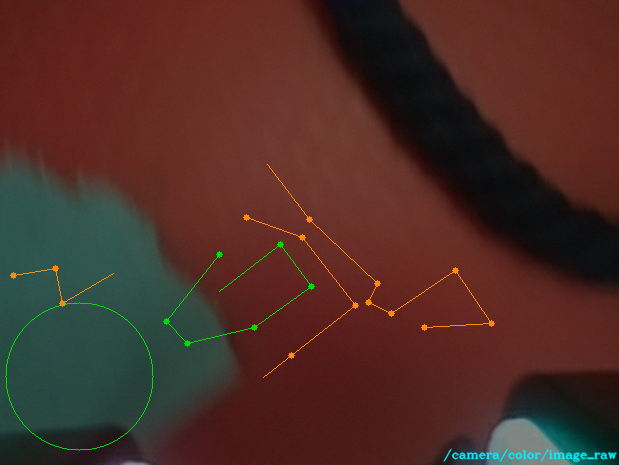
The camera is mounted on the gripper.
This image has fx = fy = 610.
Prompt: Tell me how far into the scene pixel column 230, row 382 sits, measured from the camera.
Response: ~152 mm

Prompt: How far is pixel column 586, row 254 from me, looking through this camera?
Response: ~138 mm

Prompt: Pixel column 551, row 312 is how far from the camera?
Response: ~152 mm

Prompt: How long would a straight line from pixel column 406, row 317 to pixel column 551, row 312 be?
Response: ~37 mm

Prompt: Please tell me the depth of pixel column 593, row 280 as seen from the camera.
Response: ~142 mm

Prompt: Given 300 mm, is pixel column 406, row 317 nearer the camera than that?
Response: yes

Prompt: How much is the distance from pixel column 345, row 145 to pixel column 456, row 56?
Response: ~35 mm

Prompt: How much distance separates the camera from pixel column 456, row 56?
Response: ~150 mm

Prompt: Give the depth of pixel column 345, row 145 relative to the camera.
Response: ~150 mm

